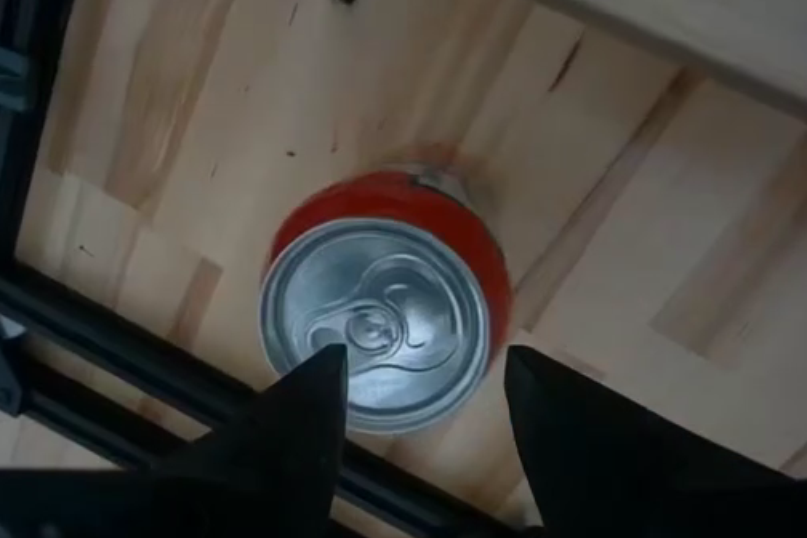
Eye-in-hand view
Measured left/right from the fingertips, the black frame rail near (109, 335) sits 15.4 cm to the left.
Measured left/right from the fingertips, the upright red can near (380, 316) sits 1.1 cm to the left.
Depth-wise, along the approach, the upright red can near (380, 316) lies in front of the fingers by 2.3 cm.
